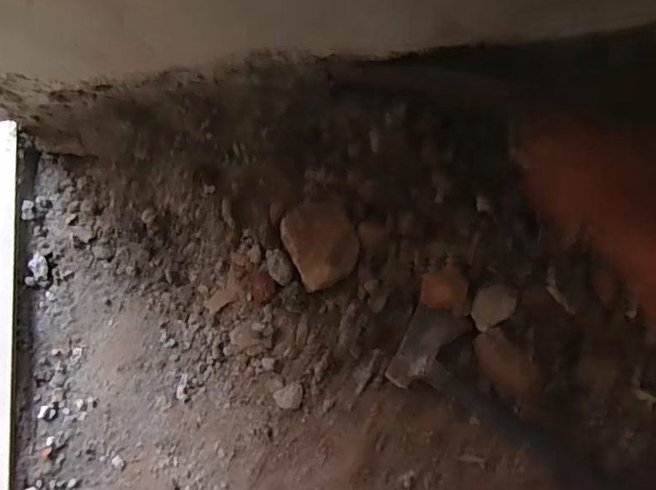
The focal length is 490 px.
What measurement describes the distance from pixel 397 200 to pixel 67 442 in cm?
42.4

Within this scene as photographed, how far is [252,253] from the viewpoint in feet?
1.693

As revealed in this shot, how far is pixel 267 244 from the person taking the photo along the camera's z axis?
51.3 centimetres

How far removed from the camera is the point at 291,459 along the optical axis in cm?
48.7

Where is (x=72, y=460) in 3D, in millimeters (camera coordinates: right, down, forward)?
(-263, 223, 504)

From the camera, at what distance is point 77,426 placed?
51.0cm

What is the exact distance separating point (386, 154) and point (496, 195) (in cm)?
12.1

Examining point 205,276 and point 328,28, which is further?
point 205,276

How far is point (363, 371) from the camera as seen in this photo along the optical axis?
0.497 meters

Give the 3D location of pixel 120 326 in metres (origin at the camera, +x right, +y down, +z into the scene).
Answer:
(-0.221, 0.087, 0.522)

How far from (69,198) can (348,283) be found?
0.315 meters

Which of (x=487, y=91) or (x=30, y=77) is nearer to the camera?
(x=30, y=77)

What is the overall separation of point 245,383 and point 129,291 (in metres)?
0.159

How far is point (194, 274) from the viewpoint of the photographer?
0.531 metres

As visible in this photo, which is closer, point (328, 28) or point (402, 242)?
point (328, 28)

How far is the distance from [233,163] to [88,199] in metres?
0.162

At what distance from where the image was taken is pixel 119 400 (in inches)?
20.15

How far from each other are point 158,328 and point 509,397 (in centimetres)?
36.7

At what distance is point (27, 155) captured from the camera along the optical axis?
1.730 feet

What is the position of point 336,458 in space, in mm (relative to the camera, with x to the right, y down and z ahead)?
(9, 211, 487)

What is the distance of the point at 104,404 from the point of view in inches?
20.18
